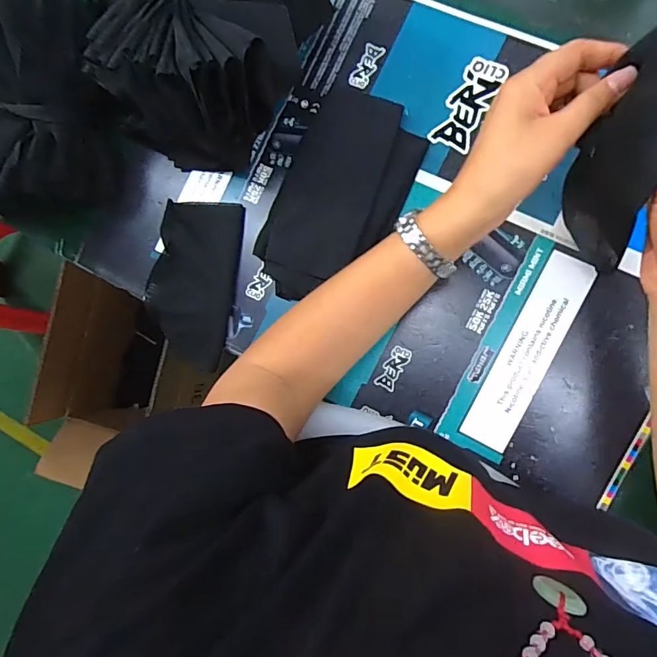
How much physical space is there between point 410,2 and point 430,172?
0.160 m

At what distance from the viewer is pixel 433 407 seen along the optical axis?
40.9cm

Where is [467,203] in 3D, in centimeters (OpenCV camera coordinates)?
(9.5, -8.6, 30.9)

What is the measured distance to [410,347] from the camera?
417 mm

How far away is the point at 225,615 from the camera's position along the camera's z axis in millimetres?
164

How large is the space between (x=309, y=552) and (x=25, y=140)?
40.4 cm

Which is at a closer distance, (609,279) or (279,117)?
(609,279)

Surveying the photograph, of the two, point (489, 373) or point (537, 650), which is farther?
point (489, 373)

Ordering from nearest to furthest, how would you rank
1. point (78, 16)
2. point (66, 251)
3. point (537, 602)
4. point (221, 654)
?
point (221, 654) → point (537, 602) → point (78, 16) → point (66, 251)

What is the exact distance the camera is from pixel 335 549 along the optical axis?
19.5 centimetres

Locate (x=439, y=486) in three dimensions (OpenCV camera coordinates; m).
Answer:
(0.061, 0.087, 0.249)

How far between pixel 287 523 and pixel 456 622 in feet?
0.259

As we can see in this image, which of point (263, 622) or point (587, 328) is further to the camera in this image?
point (587, 328)

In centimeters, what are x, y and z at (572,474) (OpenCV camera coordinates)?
(20.9, 12.6, 38.7)

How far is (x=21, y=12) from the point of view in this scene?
359 mm

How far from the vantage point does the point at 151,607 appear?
157 mm

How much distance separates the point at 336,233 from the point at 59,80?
0.872 ft

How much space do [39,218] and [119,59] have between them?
190 mm

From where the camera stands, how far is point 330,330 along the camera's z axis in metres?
0.344

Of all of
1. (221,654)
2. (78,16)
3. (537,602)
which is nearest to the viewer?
(221,654)

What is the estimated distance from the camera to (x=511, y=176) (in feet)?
0.980

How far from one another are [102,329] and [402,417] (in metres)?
0.858

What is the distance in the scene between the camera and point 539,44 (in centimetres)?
39.8
